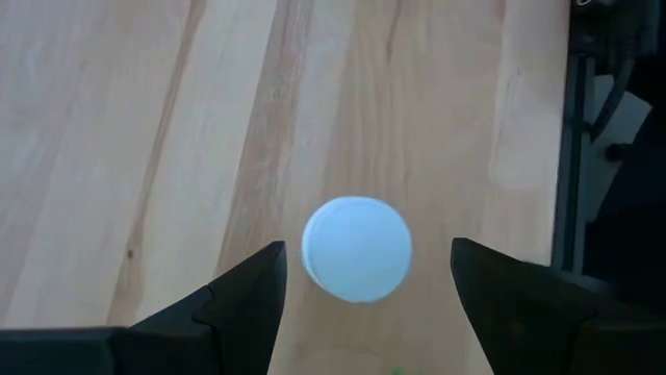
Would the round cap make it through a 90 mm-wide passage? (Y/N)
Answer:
Y
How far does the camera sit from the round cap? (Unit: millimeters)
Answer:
113 mm
